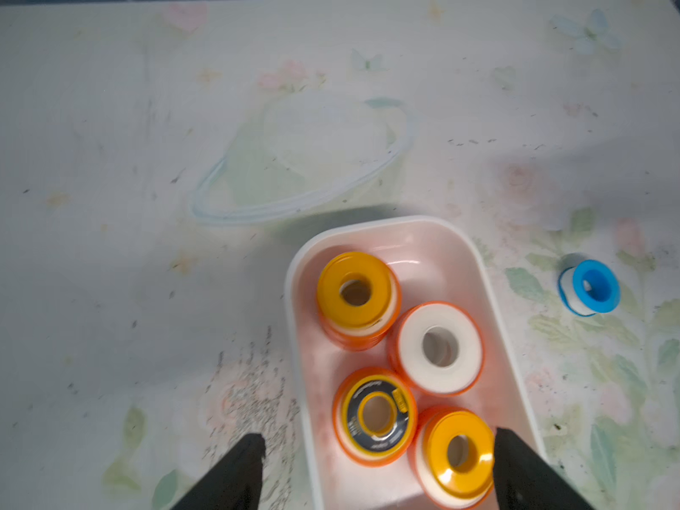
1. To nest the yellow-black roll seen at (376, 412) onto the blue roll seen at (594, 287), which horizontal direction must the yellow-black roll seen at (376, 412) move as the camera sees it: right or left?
right
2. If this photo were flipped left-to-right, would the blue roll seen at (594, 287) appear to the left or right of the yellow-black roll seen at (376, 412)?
left
